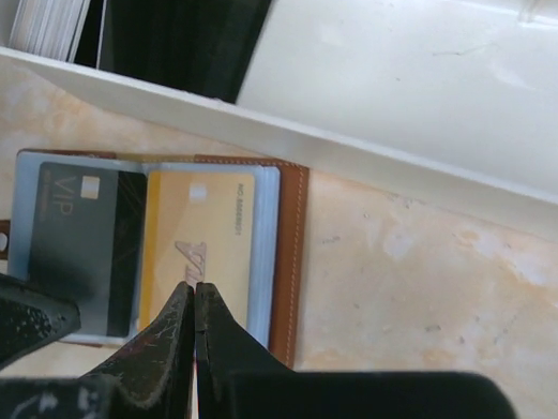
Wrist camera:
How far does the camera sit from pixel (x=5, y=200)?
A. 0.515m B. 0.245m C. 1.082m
B. 0.245m
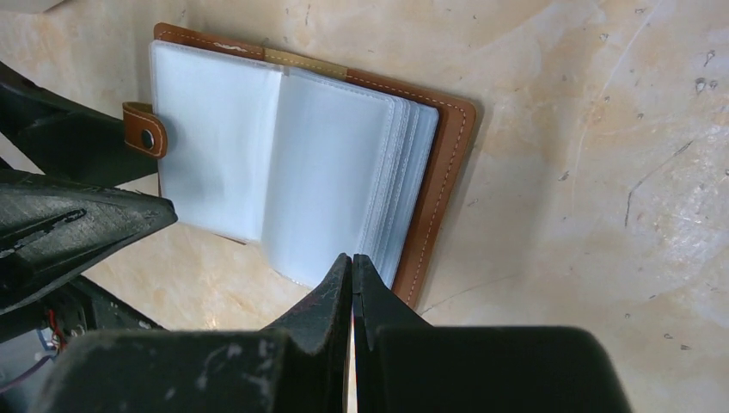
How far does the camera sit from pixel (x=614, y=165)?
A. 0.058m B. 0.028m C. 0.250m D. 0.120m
D. 0.120m
